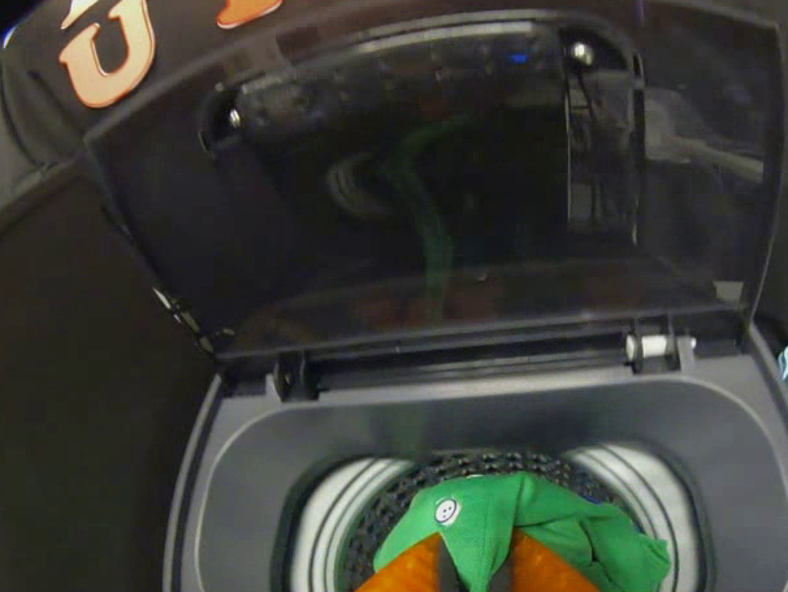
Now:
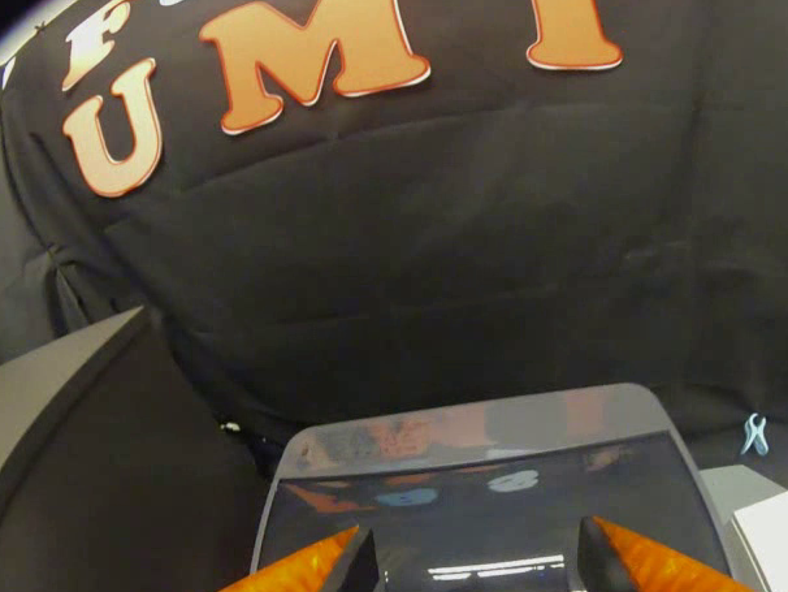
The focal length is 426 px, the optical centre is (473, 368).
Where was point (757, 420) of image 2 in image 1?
out of view
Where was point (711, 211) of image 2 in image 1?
[760, 120]
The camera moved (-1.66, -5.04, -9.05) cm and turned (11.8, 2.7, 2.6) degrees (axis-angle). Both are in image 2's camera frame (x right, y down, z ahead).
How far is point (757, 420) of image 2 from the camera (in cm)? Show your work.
Same point in image 1: out of view, so can't triangulate
Depth ≈ 103.4 cm
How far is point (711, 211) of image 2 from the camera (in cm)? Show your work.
Same point in image 1: (760, 120)
Lens distortion: too large to triangulate
Depth ≈ 67.9 cm
